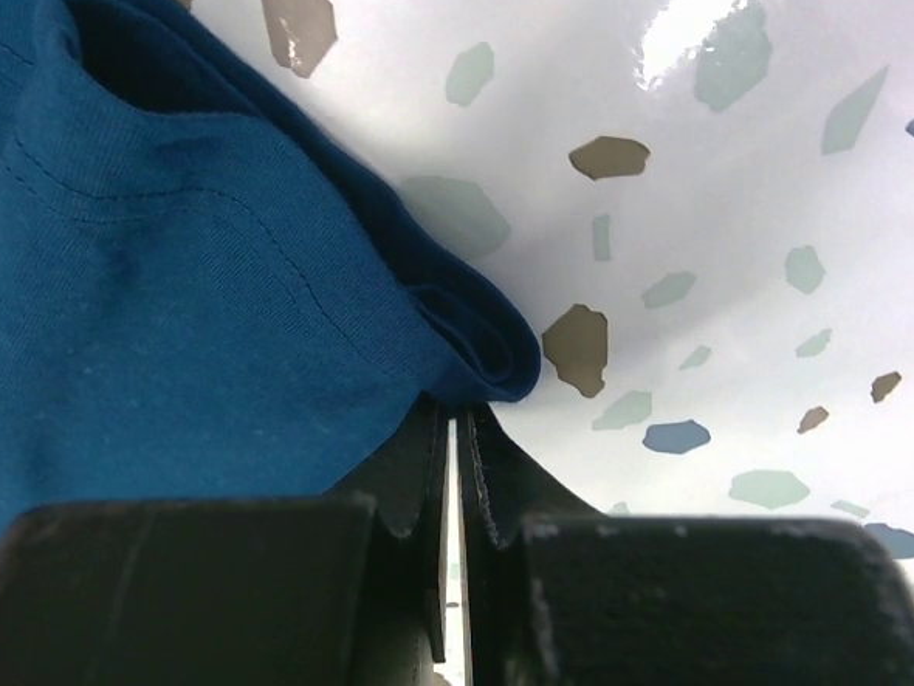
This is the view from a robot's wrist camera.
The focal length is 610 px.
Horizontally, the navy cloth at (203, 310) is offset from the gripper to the left.
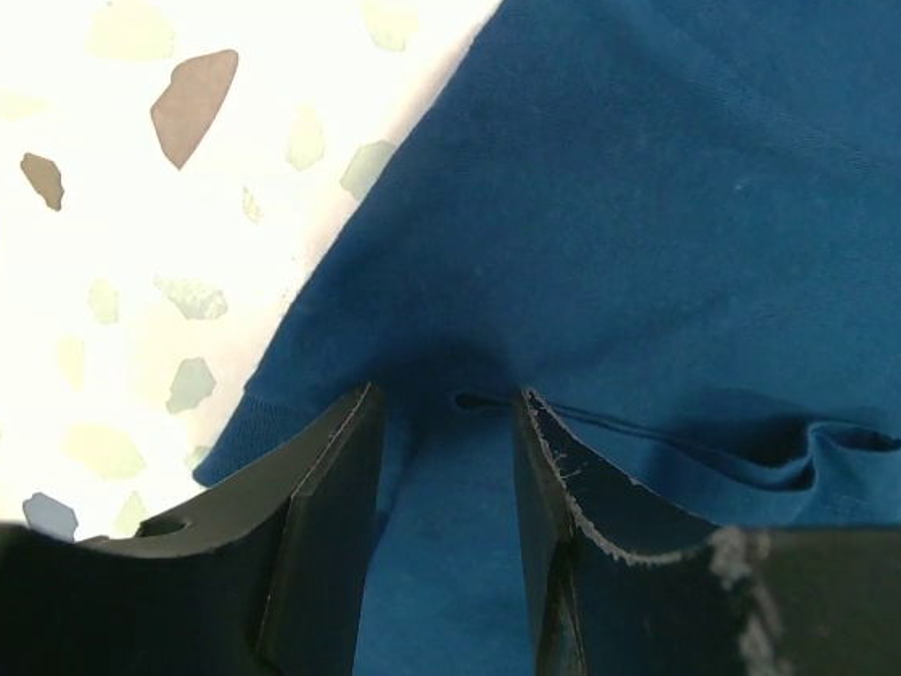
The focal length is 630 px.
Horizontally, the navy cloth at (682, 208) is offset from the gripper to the right.
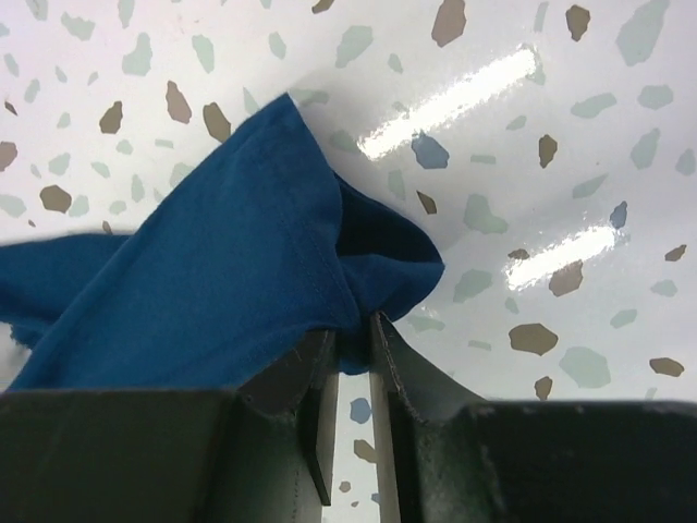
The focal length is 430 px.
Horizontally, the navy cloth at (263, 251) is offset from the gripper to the left.
